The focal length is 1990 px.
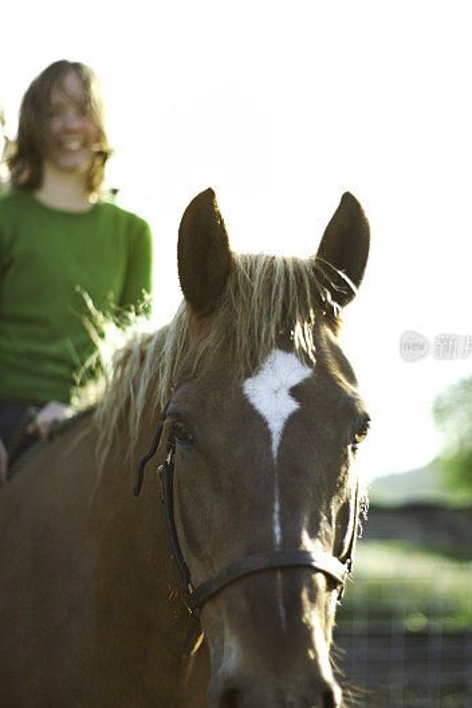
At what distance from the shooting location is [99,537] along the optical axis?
5025mm

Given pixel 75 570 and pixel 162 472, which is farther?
pixel 75 570

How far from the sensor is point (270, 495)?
12.2 ft

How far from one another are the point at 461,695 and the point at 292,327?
34.9 ft

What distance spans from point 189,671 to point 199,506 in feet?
3.07

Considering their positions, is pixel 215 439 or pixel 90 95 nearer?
pixel 215 439

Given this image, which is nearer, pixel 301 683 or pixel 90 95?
pixel 301 683

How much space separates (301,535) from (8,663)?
176cm

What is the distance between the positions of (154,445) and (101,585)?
0.67 meters

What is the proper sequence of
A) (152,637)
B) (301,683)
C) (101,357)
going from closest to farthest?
(301,683) → (152,637) → (101,357)

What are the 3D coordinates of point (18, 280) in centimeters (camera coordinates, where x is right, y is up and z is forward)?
(-67, 22, 613)

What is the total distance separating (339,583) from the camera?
3869 mm

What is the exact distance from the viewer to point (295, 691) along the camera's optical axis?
337 cm

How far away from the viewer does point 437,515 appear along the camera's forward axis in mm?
17927

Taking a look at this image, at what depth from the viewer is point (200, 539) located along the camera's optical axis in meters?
3.97

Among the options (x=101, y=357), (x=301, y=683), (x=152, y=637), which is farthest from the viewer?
(x=101, y=357)

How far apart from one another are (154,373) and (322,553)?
1.29m

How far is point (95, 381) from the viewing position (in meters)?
6.07

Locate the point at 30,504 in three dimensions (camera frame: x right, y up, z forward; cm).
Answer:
(-58, -42, 559)

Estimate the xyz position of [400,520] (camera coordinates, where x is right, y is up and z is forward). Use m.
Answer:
(1.46, -1.48, 17.71)

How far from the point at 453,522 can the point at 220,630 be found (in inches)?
557

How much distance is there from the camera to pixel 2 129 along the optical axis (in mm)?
7381

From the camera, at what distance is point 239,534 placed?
3730 mm
